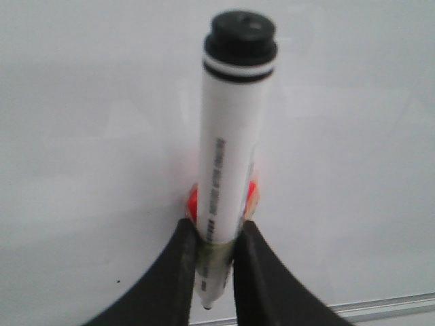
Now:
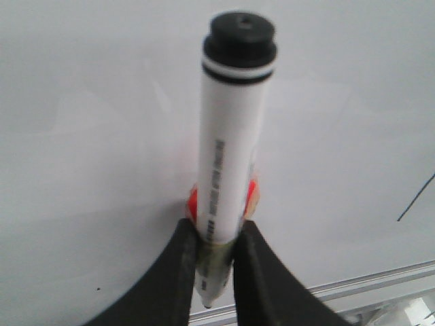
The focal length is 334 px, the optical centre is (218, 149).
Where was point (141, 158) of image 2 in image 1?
[156, 139]
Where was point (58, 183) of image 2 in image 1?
[73, 163]
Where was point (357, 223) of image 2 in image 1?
[413, 234]
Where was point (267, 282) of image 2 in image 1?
on the gripper
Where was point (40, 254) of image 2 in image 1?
[60, 239]
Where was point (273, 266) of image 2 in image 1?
on the gripper
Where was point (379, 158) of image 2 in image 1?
out of view
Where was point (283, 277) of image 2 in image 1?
on the gripper
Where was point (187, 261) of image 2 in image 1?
on the gripper
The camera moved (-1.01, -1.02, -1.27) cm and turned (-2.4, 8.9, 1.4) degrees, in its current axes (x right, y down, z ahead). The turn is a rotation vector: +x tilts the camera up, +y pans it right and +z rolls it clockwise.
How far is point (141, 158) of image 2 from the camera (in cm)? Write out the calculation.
Same point in image 1: (156, 139)
Lens distortion: small
Corrected for the turn = (156, 139) rotated by (2.4, -8.9, -1.4) degrees = (100, 126)
Parallax in x = 100 - 141 = -41 px
Pixels from centre = 100 - 218 = -118 px
Depth = (focal length × move right - pixels from centre × move ahead) / parallax = (334 × (-1.01) - (-118) × (-1.27)) / (-41) = (-337.34 - 149.86) / (-41) = -487.2 / (-41) = 11.9 cm
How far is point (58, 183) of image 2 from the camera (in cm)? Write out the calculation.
Same point in image 1: (73, 163)
Lens distortion: small
Corrected for the turn = (73, 163) rotated by (2.4, -8.9, -1.4) degrees = (7, 154)
Parallax in x = 7 - 58 = -51 px
Pixels from centre = 7 - 218 = -211 px
Depth = (focal length × move right - pixels from centre × move ahead) / parallax = (334 × (-1.01) - (-211) × (-1.27)) / (-51) = (-337.34 - 267.97) / (-51) = -605.31 / (-51) = 11.9 cm
